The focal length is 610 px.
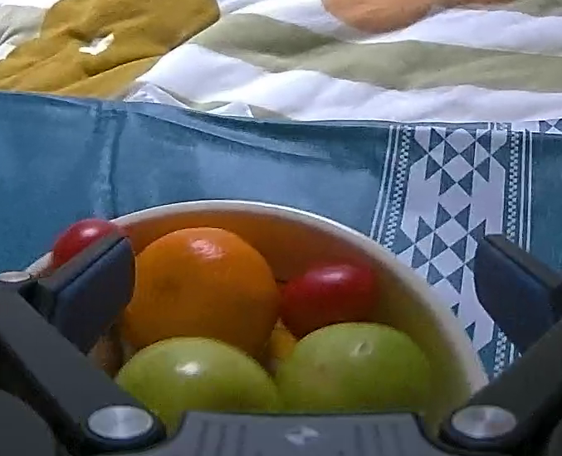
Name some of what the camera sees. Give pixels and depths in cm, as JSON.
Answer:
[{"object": "white bowl", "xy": [423, 293], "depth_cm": 21.6}]

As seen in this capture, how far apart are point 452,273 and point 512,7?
501 mm

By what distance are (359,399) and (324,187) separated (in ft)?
0.45

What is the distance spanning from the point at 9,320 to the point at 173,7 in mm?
696

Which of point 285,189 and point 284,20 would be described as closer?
point 285,189

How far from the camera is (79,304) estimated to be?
0.352 ft

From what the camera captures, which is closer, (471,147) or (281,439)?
(281,439)

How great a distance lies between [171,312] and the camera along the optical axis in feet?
0.69

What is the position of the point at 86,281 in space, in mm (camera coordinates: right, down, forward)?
(-36, 11, 111)

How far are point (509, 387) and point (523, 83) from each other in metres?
0.57

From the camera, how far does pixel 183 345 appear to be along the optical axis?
0.18 metres

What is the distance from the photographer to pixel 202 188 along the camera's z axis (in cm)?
30.5

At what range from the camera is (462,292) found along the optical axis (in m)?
0.25

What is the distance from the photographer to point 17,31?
30.40 inches

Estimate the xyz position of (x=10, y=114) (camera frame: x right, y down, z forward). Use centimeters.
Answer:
(-17.0, -6.5, 35.8)

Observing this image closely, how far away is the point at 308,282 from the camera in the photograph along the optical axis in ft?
0.73

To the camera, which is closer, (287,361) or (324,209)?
(287,361)

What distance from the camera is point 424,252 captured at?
0.27 m
